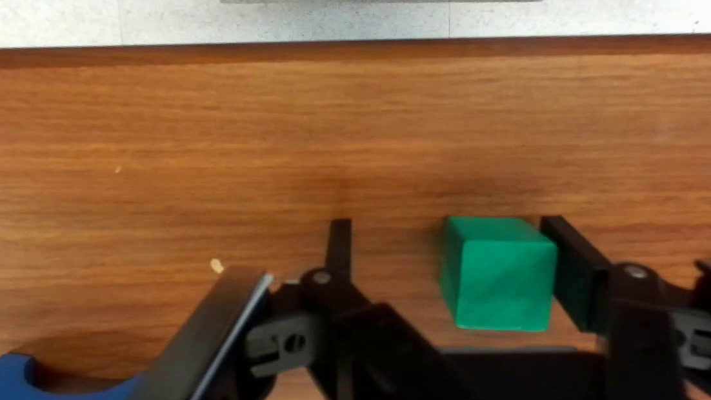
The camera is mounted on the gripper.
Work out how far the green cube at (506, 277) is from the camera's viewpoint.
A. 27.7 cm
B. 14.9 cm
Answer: B
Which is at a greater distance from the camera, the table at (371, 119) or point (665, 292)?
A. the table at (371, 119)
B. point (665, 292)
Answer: A
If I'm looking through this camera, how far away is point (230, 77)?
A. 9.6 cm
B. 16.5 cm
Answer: B
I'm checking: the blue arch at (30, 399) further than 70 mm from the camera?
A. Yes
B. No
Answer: A
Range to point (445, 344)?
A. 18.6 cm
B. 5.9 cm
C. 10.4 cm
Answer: A
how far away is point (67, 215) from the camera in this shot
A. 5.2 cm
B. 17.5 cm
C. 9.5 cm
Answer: B
